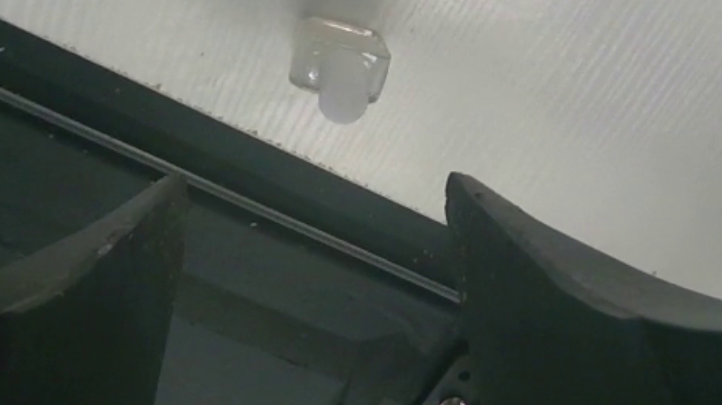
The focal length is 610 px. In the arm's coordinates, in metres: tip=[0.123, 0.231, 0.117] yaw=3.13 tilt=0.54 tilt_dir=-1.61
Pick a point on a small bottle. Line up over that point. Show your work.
Small bottle: pixel (339, 58)
Going straight down, the gripper lands at: (315, 71)
Gap right in the picture ≈ 0.008 m
Gap up in the picture ≈ 0.015 m
Picture right, in the arm's axes = (cos(yaw), sin(yaw)) = (cos(3.13), sin(3.13)) = (-1.000, 0.012)
Picture up, in the arm's axes = (-sin(yaw), cos(yaw)) = (-0.012, -1.000)
Move = gap right × picture right + gap up × picture up = 0.008 × (-1.000, 0.012) + 0.015 × (-0.012, -1.000) = (-0.008, -0.015) m
Target = tip + move = (0.123, 0.231) + (-0.008, -0.015) = (0.115, 0.216) m
Distance to move = √((-0.008)² + (-0.015)²) = 0.017 m
Lined up already (within 0.02 m)? 0.017 < 0.02, so yes
